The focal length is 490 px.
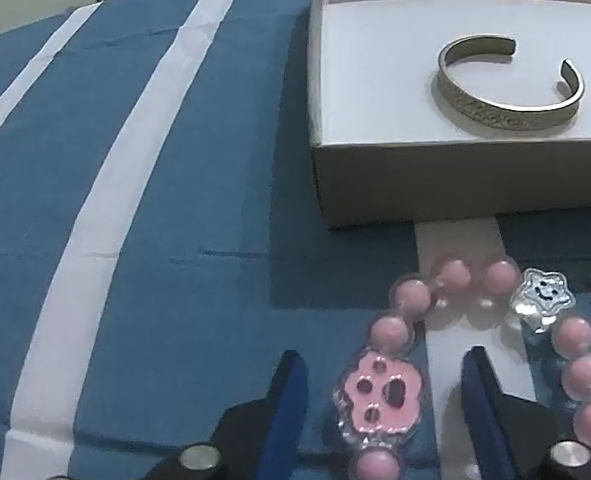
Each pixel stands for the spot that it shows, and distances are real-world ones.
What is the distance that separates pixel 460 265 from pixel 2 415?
0.512 ft

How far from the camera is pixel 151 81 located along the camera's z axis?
0.248 m

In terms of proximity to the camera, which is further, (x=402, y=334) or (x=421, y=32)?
(x=421, y=32)

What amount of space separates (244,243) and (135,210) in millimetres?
51

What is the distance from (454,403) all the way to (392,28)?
203mm

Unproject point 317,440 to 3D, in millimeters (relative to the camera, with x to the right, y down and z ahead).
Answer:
(4, 51, 118)

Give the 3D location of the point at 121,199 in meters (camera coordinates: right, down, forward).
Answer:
(-0.071, -0.016, 0.189)

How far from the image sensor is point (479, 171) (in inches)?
5.35

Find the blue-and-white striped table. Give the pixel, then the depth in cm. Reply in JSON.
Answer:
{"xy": [68, 284], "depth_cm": 16.5}

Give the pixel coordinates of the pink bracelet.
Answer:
[427, 411]

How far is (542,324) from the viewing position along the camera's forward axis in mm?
121

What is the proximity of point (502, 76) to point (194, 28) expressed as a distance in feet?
0.621

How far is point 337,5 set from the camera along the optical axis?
0.271m

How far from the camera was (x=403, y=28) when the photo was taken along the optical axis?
0.244 metres

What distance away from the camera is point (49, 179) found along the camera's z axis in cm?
20.9

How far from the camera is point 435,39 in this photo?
0.762 ft

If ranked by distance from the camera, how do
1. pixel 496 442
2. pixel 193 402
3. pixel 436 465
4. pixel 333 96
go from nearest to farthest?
1. pixel 496 442
2. pixel 436 465
3. pixel 193 402
4. pixel 333 96

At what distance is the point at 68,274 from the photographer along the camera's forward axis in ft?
0.554
